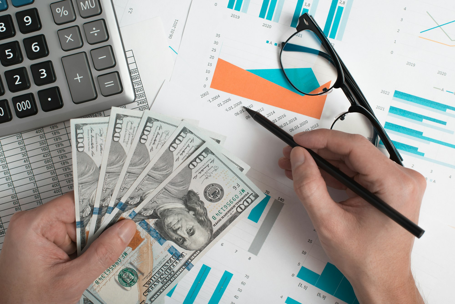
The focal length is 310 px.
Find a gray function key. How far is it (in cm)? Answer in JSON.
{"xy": [79, 77], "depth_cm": 23.7}
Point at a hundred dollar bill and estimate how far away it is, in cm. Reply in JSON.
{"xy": [86, 169], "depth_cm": 24.5}
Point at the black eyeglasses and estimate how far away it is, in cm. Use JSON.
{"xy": [326, 77], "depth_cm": 27.7}
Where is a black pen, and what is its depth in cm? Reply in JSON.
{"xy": [340, 176], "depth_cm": 22.8}
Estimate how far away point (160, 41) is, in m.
0.274
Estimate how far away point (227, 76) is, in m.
0.275
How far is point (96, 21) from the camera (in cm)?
23.7
